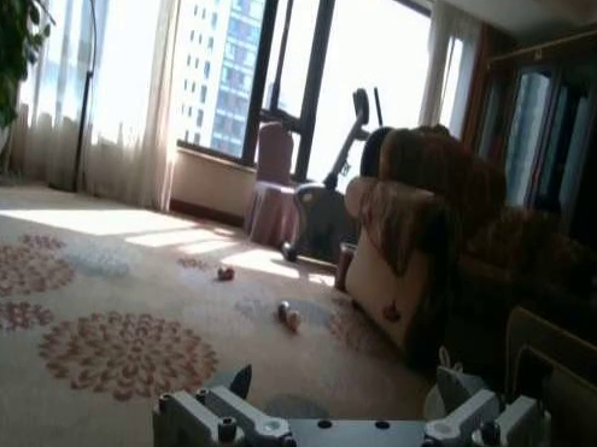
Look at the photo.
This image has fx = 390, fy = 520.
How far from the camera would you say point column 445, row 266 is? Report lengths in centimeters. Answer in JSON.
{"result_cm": 185.6}
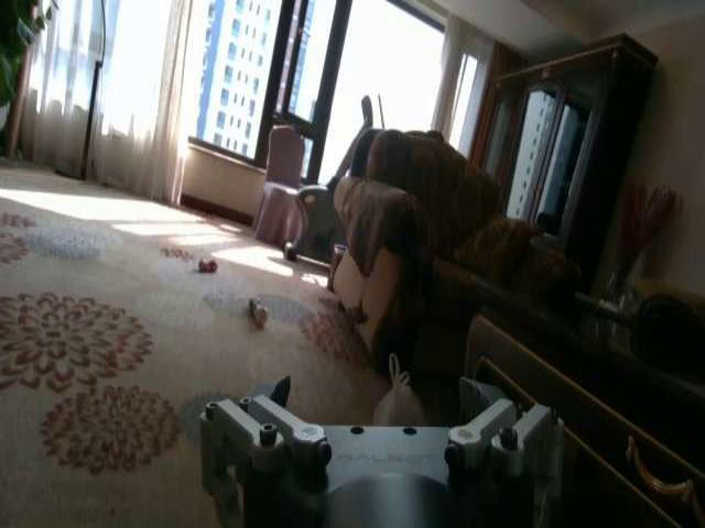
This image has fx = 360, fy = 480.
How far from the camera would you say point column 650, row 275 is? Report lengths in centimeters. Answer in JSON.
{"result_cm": 272.3}
